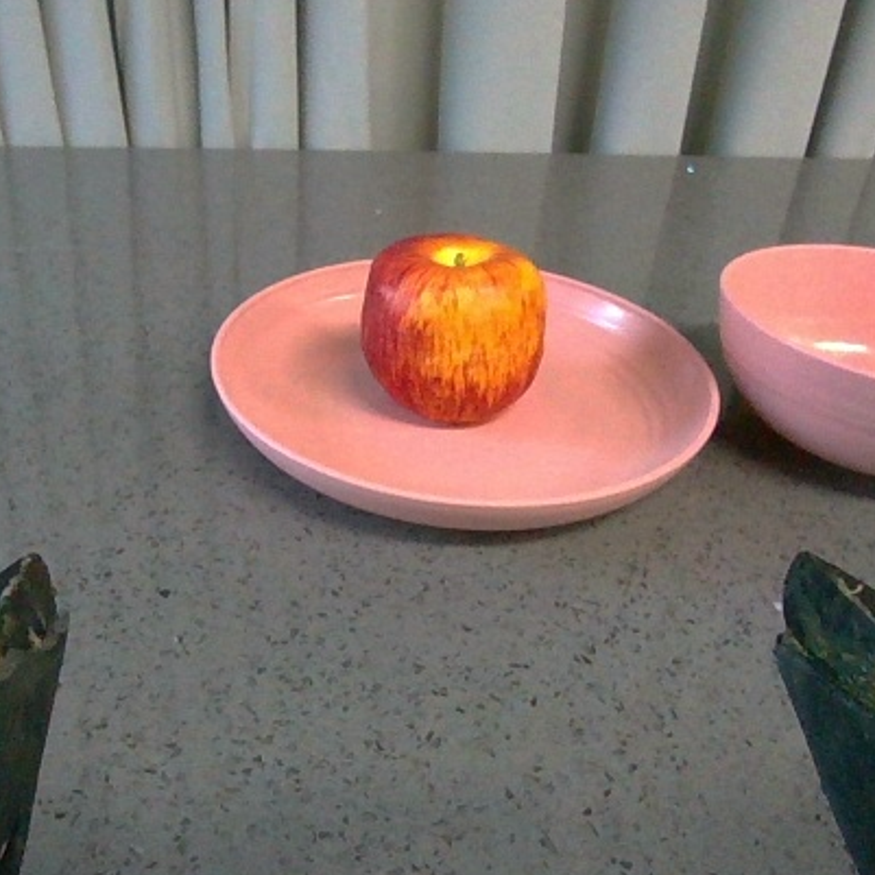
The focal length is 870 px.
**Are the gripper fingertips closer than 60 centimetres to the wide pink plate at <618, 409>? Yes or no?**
yes

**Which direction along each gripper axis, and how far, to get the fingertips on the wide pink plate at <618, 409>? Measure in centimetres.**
10.9 right / 11.4 down / 21.9 forward

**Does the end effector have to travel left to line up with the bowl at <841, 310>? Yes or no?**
no

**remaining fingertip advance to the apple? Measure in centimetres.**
20.1

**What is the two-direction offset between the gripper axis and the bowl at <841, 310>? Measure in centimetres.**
21.7 right / 9.2 down

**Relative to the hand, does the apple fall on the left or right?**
right

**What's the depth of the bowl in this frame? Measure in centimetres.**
37.6

